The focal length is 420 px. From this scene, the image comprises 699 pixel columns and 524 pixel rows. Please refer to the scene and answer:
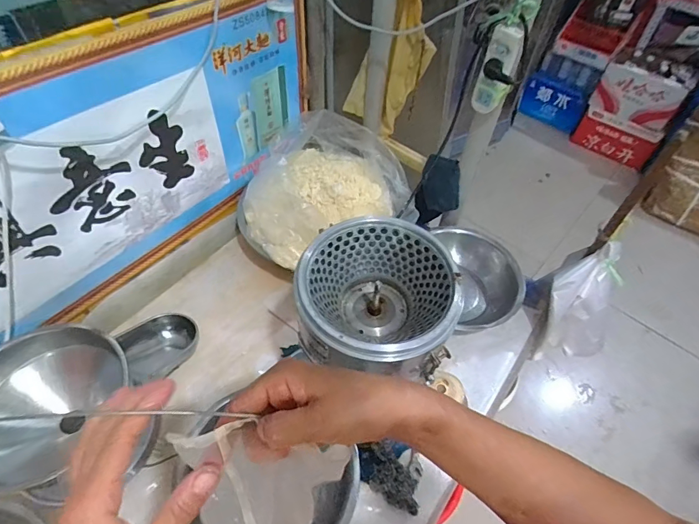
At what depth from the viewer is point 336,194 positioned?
101.4 centimetres

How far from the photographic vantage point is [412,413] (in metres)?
0.29

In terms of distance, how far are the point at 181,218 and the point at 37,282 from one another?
33.2 cm

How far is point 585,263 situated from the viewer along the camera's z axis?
0.89 meters

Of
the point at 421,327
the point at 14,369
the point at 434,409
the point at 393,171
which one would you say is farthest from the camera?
the point at 393,171

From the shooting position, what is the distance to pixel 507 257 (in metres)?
1.07

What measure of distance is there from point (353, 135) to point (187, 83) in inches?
17.69

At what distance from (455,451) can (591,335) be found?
0.86m

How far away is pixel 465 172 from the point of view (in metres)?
1.05

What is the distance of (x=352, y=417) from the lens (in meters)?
0.28

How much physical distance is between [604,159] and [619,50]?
529 mm

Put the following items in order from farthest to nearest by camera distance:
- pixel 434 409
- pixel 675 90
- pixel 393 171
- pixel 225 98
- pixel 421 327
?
pixel 675 90 > pixel 393 171 > pixel 225 98 > pixel 421 327 > pixel 434 409

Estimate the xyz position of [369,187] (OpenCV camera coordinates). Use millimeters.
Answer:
(51, -190, 1065)

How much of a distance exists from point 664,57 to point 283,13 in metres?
1.86

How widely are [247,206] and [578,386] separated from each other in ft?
4.29

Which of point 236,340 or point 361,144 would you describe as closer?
point 236,340

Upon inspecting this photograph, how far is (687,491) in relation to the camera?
4.436 ft

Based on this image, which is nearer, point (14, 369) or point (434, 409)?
point (434, 409)

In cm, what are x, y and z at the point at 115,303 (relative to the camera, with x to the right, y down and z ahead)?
(-56.7, 10.0, 101.0)

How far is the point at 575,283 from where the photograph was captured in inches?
36.08

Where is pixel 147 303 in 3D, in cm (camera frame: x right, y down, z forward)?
(-51.3, 10.6, 106.0)

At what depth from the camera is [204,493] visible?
0.26 metres

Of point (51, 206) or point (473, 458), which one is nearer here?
point (473, 458)
